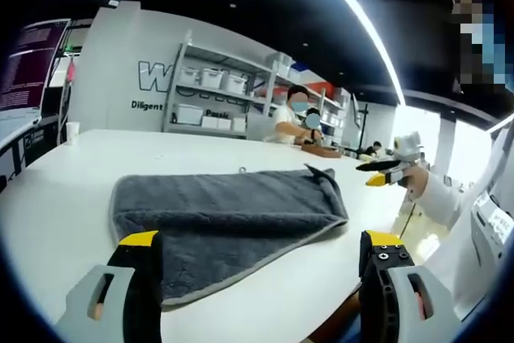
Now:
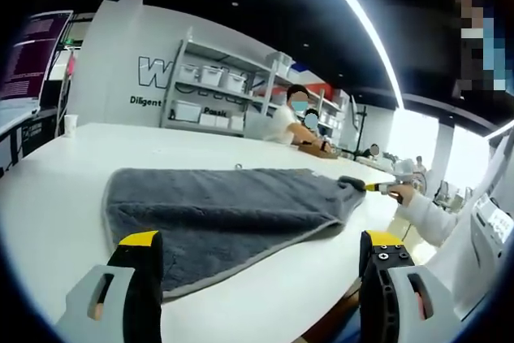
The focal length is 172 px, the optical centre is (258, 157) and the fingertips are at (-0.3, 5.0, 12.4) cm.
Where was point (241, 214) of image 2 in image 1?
[247, 219]
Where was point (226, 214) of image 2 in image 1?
[233, 219]
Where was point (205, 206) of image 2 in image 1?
[211, 212]
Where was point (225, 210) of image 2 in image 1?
[231, 216]
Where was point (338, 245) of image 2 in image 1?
[342, 246]
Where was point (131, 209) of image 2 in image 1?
[138, 217]
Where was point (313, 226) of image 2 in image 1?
[317, 228]
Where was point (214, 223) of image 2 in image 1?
[221, 228]
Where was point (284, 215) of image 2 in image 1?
[289, 218]
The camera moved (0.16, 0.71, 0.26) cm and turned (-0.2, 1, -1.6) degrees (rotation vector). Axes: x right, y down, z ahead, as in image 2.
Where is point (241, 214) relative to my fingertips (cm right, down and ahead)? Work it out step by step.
In image 1: (247, 219)
Lens distortion: small
Without the rotation = (247, 219) rotated by (0.2, -1, 1.6) degrees = (242, 218)
Shift in y = 218 - 214 = 4 px, too small to triangulate
Estimated depth ~ 23.6 cm
Right of the camera ~ -2.5 cm
Down from the camera ~ 8.2 cm
Offset = (right, down, depth) - fingertips = (-2.5, 8.2, 23.6) - (-0.3, 5.0, 12.4) = (-2.2, 3.2, 11.2) cm
Between the fingers? no
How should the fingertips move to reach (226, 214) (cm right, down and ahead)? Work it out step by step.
In image 1: (233, 219)
Lens distortion: small
Without the rotation = (233, 219) rotated by (0.2, -1, 1.6) degrees = (228, 218)
Shift in y = 218 - 214 = 4 px, too small to triangulate
Estimated depth ~ 23.1 cm
Right of the camera ~ -4.5 cm
Down from the camera ~ 8.0 cm
Offset = (right, down, depth) - fingertips = (-4.5, 8.0, 23.1) - (-0.3, 5.0, 12.4) = (-4.2, 3.0, 10.7) cm
Between the fingers? no
